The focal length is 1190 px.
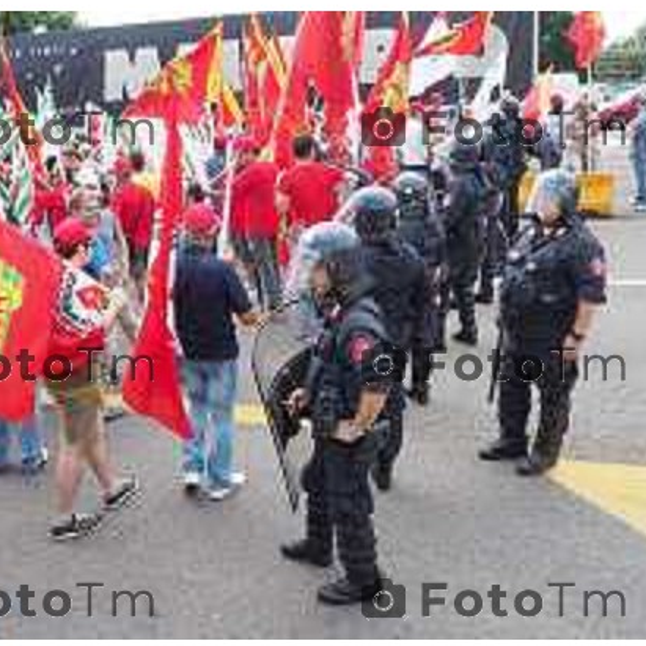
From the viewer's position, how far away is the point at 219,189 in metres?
12.3

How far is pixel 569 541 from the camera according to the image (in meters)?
5.93

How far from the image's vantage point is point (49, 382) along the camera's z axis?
606 centimetres

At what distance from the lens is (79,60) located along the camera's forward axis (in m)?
26.3

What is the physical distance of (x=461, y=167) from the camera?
9.78 meters

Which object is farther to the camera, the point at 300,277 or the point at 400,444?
the point at 400,444

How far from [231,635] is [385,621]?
2.19ft

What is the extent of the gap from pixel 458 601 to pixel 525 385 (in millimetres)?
2064

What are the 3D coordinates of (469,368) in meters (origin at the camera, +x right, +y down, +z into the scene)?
(1.15, 0.36, 9.36)

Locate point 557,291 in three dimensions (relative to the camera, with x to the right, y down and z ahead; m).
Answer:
(1.31, -0.18, 6.71)

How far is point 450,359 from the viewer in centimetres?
961

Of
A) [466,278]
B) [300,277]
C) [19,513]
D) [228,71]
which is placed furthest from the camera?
[228,71]

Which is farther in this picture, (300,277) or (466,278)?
(466,278)

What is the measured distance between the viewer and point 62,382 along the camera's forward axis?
19.9 ft

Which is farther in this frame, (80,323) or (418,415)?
(418,415)

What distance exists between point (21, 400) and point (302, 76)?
15.6 ft

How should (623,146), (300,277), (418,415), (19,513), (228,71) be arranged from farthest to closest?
(623,146), (228,71), (418,415), (19,513), (300,277)

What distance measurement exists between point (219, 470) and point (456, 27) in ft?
28.0

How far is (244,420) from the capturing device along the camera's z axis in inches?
319

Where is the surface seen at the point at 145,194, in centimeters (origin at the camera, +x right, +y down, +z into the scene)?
(-149, -108, 998)

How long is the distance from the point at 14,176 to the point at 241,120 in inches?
222

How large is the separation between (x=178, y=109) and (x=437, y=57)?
24.6ft

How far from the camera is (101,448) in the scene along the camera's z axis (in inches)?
250
